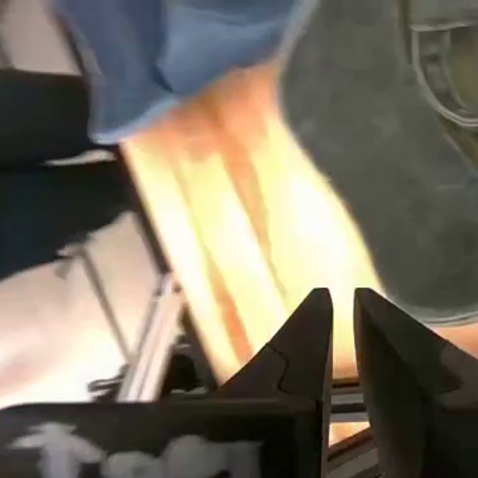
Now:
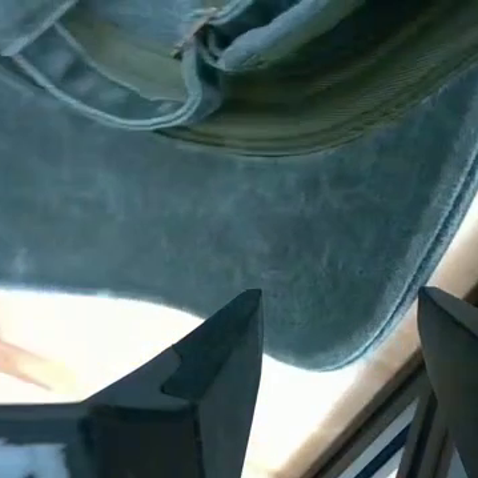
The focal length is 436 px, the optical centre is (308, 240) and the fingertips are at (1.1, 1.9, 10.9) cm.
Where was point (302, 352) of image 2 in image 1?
[406, 298]
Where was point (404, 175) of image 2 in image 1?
out of view
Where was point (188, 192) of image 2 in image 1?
[426, 165]
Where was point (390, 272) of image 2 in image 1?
out of view
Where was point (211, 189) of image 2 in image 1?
[439, 173]
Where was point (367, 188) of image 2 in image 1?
out of view
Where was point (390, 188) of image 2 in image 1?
out of view
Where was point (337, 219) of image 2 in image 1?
out of view
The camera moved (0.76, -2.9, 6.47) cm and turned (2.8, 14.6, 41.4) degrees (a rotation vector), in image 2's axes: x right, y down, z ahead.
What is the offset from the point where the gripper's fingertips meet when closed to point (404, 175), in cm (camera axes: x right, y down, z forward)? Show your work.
Match in image 1: out of view, so can't triangulate
Depth ≈ 14.0 cm
Right of the camera = (x - centre x) · depth / focal length = (404 - 308) · 14.0 / 436 = 3.1 cm
Down from the camera = (y - centre y) · depth / focal length = (175 - 240) · 14.0 / 436 = -2.1 cm
Offset = (right, down, depth) - fingertips = (3.1, -2.1, 14.0) - (1.1, 1.9, 10.9) = (2.0, -4.0, 3.1) cm
Would closing now pinch that exact spot? no
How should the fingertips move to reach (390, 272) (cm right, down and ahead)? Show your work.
Match in image 1: out of view, so can't triangulate
Depth ≈ 15.4 cm
Right of the camera = (x - centre x) · depth / focal length = (390 - 308) · 15.4 / 436 = 2.9 cm
Down from the camera = (y - centre y) · depth / focal length = (272 - 240) · 15.4 / 436 = 1.1 cm
Offset = (right, down, depth) - fingertips = (2.9, 1.1, 15.4) - (1.1, 1.9, 10.9) = (1.8, -0.8, 4.5) cm
Would closing now pinch that exact spot? no
